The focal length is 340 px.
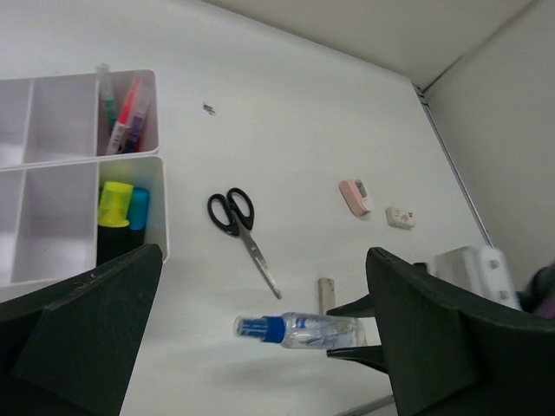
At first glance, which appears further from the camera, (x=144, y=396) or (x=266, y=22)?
(x=266, y=22)

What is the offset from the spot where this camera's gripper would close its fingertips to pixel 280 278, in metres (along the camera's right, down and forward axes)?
(0.014, 0.068, 0.294)

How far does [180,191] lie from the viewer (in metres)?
0.42

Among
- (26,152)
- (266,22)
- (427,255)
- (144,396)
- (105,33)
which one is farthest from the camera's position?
(266,22)

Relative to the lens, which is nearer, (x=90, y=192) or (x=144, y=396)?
(x=90, y=192)

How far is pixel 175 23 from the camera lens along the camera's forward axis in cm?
54.8

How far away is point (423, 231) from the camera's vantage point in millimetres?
643

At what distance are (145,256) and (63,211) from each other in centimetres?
23.8

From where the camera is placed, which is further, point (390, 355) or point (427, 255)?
point (427, 255)

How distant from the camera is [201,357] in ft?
1.17

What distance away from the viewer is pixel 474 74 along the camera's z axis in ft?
2.88

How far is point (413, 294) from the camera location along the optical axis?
98 mm

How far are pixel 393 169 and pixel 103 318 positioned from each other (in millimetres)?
661

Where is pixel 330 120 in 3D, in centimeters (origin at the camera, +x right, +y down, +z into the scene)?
(10.8, -17.8, 64.5)

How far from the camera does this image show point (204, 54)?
0.55m

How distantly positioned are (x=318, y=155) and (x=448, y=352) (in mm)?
524

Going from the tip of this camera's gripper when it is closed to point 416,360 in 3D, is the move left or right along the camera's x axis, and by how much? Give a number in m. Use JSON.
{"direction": "right", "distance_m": 0.046}

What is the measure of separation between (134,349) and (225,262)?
0.954 ft

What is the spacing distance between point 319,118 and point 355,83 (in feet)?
0.64

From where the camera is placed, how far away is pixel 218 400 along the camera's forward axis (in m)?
0.34

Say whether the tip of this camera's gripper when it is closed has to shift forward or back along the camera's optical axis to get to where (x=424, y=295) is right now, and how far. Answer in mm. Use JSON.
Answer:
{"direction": "back", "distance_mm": 59}

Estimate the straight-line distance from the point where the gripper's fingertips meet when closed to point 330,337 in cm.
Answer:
19.4

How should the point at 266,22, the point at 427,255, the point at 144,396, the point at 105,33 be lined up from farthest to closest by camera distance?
the point at 266,22 > the point at 427,255 > the point at 105,33 > the point at 144,396

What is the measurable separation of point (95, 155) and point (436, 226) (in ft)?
2.03

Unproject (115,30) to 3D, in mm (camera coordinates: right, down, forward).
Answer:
(-227, -262, 481)

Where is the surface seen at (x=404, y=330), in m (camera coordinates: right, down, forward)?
(0.041, 0.037, 0.105)

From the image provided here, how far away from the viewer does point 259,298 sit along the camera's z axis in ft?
1.37
